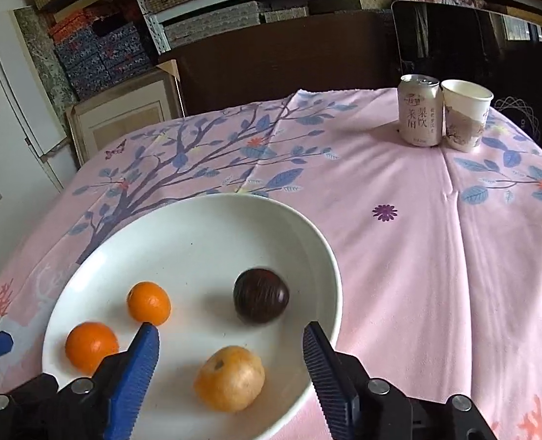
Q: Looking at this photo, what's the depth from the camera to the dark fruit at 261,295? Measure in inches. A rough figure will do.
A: I'd say 8in.
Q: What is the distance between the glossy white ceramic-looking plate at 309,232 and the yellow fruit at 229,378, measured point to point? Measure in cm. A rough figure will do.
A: roughly 13cm
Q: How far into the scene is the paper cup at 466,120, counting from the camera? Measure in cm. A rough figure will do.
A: Somewhere near 31cm.
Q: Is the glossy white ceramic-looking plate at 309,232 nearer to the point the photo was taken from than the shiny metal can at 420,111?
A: Yes
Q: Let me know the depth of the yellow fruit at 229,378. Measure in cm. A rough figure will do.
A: 15cm or so.
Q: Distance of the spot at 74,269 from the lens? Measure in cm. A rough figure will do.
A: It's roughly 32cm from the lens.
